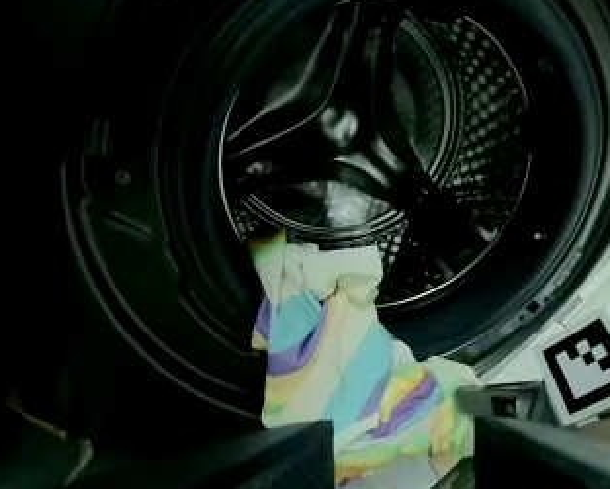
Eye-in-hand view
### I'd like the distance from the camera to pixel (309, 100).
21.2 inches or so.

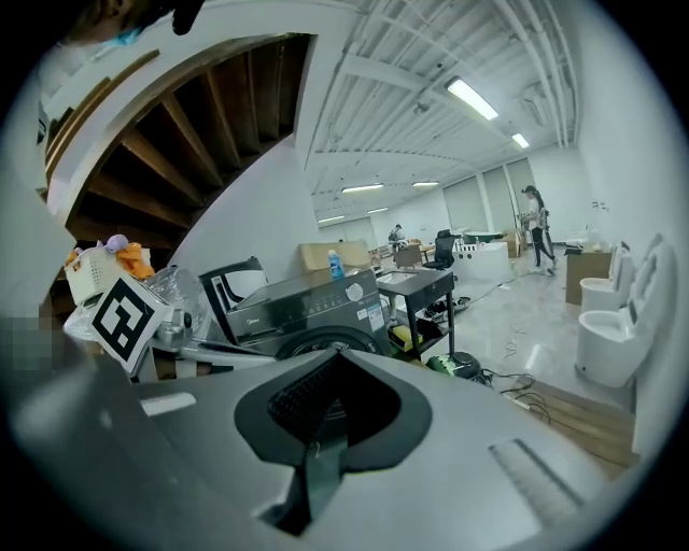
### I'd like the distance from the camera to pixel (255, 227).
58.5 inches or so.

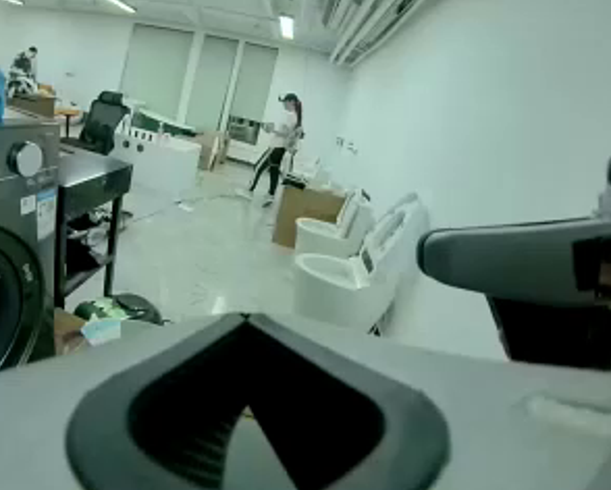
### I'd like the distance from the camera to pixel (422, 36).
84.2 inches or so.

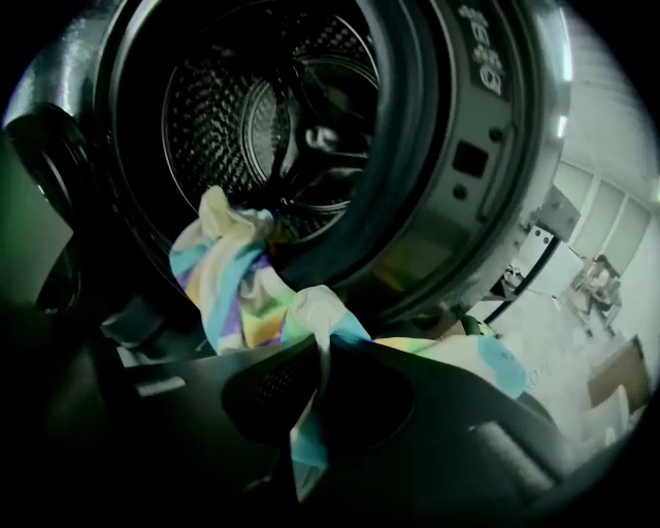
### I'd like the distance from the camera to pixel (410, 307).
4.4 inches or so.

